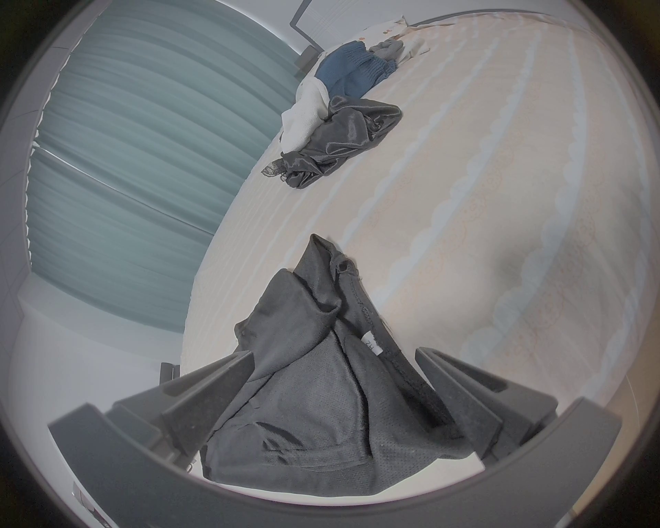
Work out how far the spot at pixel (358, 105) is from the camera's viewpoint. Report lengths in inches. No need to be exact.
8 inches
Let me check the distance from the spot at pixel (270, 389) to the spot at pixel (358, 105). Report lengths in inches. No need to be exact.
15 inches
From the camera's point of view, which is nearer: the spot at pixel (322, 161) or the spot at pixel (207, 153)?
the spot at pixel (322, 161)
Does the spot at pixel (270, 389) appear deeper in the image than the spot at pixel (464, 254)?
yes
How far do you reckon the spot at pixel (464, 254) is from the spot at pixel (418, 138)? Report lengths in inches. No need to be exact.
6 inches
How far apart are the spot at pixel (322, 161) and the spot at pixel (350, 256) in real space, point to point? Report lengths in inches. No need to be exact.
7 inches
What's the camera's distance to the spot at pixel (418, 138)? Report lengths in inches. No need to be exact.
6 inches
